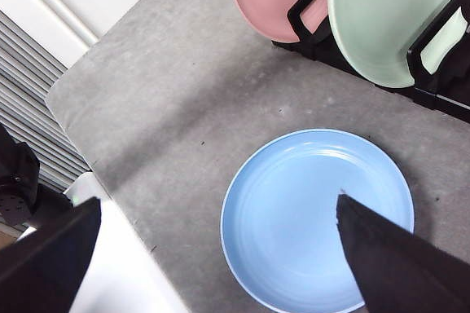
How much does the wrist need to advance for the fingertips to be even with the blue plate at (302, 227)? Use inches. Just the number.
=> 8.7
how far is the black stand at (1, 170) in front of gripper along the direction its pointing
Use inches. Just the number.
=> 12.1
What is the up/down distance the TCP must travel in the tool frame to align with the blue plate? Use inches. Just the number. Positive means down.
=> 7.0
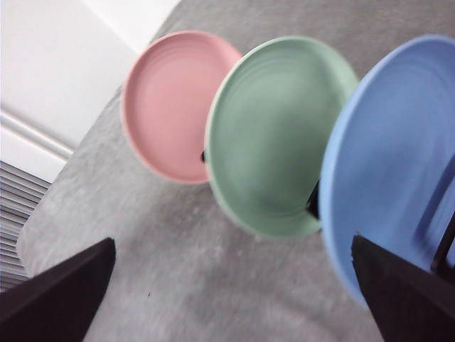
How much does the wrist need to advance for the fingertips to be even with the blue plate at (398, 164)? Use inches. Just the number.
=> 5.5
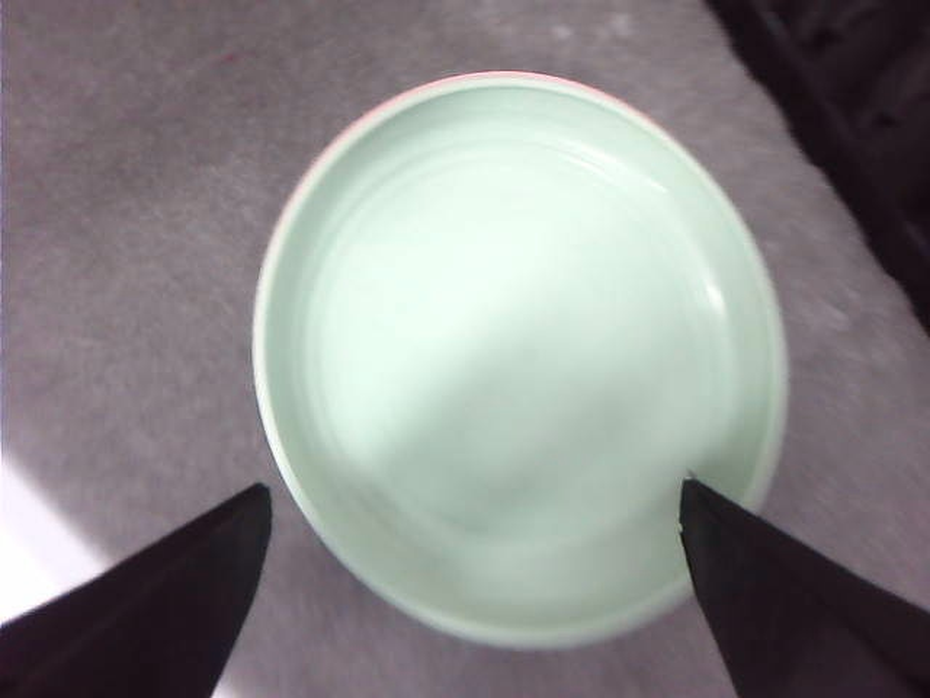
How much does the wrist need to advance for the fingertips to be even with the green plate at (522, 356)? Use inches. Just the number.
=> 5.5
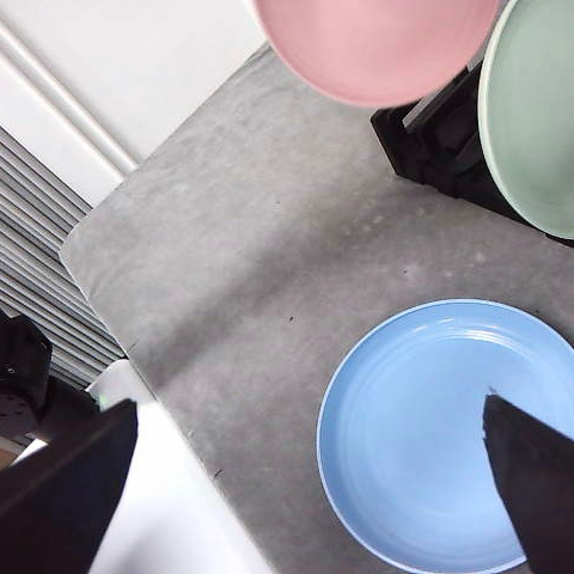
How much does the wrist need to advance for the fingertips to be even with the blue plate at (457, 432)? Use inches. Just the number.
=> 8.7
